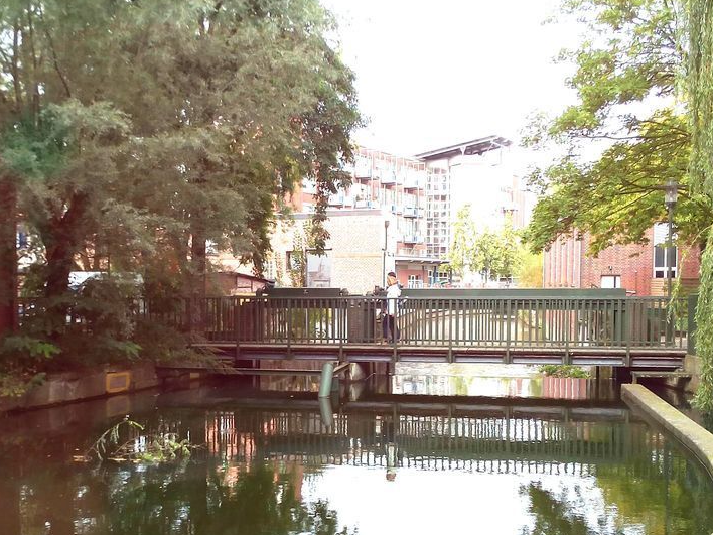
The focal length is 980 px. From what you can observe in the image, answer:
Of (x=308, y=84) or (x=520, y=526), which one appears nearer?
(x=520, y=526)

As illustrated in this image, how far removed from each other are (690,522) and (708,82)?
5.88 meters

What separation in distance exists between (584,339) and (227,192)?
24.1 feet

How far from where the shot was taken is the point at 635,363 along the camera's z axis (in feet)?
59.5

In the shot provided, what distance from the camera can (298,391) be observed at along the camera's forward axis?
18.3 m

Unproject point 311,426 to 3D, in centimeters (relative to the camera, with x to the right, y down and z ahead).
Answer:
(-62, 221, 1355)

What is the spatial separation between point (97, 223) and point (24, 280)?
268 cm

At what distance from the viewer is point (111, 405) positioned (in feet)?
48.8

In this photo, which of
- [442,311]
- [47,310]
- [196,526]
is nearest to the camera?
[196,526]

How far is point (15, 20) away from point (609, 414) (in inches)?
406

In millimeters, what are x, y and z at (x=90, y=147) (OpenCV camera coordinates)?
(-3526, -1589, 12882)

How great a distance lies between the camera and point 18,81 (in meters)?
13.6

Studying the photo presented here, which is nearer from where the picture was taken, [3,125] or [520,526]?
[520,526]

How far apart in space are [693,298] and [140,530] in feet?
40.1

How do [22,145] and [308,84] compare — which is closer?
[22,145]

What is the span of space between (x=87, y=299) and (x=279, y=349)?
16.1ft

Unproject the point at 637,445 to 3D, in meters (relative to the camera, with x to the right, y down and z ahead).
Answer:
(3.35, 2.15, 12.03)

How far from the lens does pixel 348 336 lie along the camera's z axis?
18.7 meters

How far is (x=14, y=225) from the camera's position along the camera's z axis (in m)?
14.4

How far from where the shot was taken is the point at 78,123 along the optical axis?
1254 cm

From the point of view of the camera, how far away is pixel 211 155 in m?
13.8

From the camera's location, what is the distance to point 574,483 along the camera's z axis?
9569 mm

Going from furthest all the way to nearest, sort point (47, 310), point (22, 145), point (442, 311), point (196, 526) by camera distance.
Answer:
point (442, 311)
point (47, 310)
point (22, 145)
point (196, 526)
